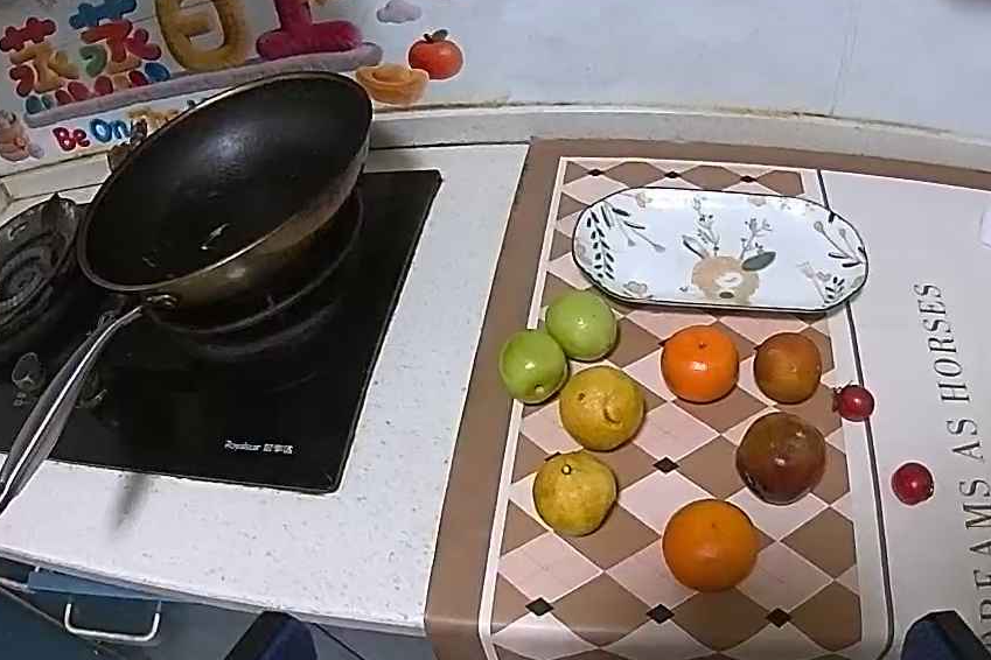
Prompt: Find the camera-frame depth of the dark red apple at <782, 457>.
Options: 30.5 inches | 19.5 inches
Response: 19.5 inches

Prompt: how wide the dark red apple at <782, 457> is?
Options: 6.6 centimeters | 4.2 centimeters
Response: 6.6 centimeters

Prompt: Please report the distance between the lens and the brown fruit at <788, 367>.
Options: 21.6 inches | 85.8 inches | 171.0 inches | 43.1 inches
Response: 21.6 inches

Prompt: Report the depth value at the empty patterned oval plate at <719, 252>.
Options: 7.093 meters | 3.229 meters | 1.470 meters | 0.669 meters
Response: 0.669 meters

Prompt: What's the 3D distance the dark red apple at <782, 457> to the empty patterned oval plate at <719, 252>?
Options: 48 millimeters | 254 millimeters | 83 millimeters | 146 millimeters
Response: 254 millimeters

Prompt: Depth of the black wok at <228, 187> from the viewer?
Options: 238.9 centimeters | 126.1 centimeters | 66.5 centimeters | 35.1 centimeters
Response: 66.5 centimeters

